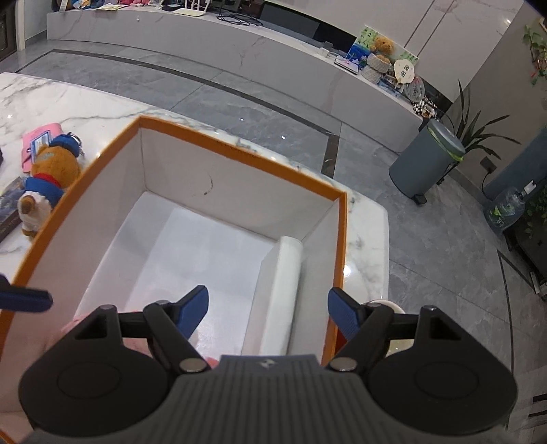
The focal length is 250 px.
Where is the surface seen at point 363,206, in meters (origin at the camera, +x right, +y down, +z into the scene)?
(0.153, -0.031, 0.403)

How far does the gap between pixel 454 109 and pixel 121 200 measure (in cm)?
185.7

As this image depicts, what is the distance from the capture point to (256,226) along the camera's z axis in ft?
0.95

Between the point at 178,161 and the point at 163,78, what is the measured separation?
1.25m

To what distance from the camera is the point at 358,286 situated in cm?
31.6

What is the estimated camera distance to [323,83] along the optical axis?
4.066 ft

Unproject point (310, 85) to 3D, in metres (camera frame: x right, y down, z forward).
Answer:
(0.226, -0.789, 1.269)

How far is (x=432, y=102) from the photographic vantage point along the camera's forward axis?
1250mm

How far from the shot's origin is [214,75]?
1.26 m

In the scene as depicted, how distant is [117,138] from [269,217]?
172mm

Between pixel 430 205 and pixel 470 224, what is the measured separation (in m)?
0.49

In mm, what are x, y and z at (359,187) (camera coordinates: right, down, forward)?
(397, -170, 1086)

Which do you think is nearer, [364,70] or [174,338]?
[174,338]

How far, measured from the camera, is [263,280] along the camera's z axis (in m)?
0.25

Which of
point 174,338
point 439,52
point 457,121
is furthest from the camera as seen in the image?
point 457,121

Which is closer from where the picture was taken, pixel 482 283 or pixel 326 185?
pixel 326 185

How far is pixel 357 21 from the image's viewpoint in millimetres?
1062

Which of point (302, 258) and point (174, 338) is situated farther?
point (302, 258)

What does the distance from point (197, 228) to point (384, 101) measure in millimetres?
1355

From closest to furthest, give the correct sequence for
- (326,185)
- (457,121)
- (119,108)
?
(326,185) → (119,108) → (457,121)

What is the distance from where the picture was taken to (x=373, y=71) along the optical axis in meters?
1.17

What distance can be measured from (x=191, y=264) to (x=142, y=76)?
52.42 inches

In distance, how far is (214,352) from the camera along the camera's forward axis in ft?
0.72
